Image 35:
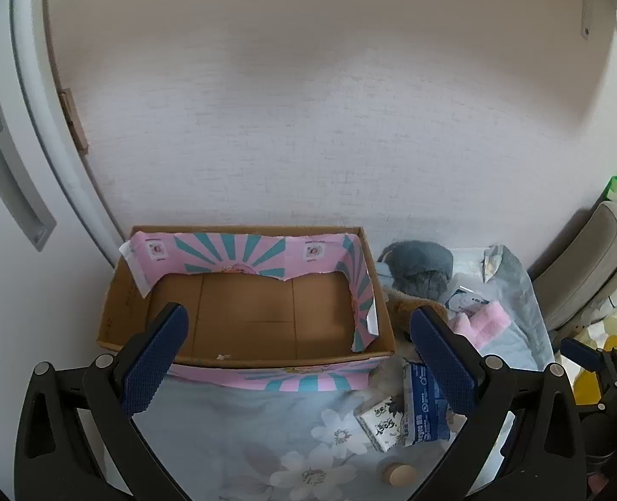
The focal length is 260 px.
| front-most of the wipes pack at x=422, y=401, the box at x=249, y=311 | the wipes pack |
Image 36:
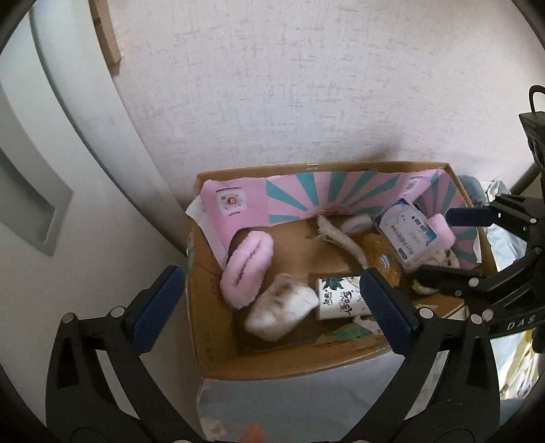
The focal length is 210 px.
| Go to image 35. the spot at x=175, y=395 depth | 279 millimeters |
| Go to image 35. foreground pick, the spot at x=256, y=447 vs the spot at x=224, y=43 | the spot at x=224, y=43 |
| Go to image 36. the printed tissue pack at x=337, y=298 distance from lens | 208 millimeters |
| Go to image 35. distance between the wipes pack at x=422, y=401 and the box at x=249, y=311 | 269 millimeters |
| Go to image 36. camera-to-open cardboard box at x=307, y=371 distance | 107 millimeters |
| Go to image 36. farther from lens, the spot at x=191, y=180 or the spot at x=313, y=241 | the spot at x=313, y=241 |
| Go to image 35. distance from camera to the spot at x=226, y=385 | 290 millimeters |
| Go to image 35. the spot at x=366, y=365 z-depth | 255 millimeters |
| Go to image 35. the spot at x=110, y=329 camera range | 246 millimeters |
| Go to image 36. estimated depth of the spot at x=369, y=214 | 257 millimeters |
